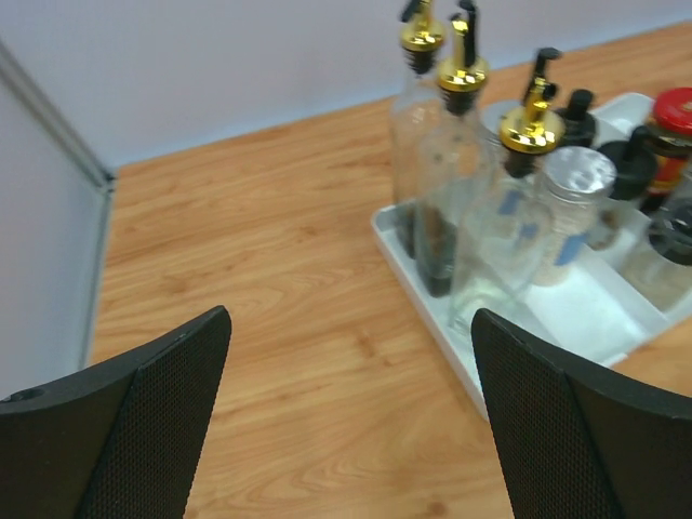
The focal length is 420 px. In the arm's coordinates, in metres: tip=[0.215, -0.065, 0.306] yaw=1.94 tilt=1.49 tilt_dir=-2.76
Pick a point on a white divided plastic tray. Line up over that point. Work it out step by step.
White divided plastic tray: pixel (595, 316)
Going straight down, the gripper lands at: (399, 473)
Gap right in the picture ≈ 0.214 m
Gap up in the picture ≈ 0.143 m
Picture right, in the arm's axes = (cos(yaw), sin(yaw)) = (cos(1.94), sin(1.94)) = (-0.361, 0.933)
Picture up, in the arm's axes = (-sin(yaw), cos(yaw)) = (-0.933, -0.361)
Move = gap right · picture right + gap up · picture up = 0.214 · (-0.361, 0.933) + 0.143 · (-0.933, -0.361) = (-0.211, 0.148) m
Target = tip + move = (0.215, -0.065) + (-0.211, 0.148) = (0.004, 0.083) m
Length of the move = √((-0.211)² + 0.148²) = 0.258 m
Already lined up (within 0.02 m)? 0.258 ≥ 0.02, so no
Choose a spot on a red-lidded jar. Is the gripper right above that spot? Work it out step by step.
Red-lidded jar: pixel (668, 123)
Going straight down, the gripper lands at: (399, 473)
Gap right in the picture ≈ 0.284 m
Gap up in the picture ≈ 0.274 m
Picture right, in the arm's axes = (cos(yaw), sin(yaw)) = (cos(1.94), sin(1.94)) = (-0.361, 0.933)
Picture up, in the arm's axes = (-sin(yaw), cos(yaw)) = (-0.933, -0.361)
Move = gap right · picture right + gap up · picture up = 0.284 · (-0.361, 0.933) + 0.274 · (-0.933, -0.361) = (-0.358, 0.166) m
Target = tip + move = (0.215, -0.065) + (-0.358, 0.166) = (-0.143, 0.101) m
Length of the move = √((-0.358)² + 0.166²) = 0.395 m
Lined up (within 0.02 m)? 0.395 ≥ 0.02, so no
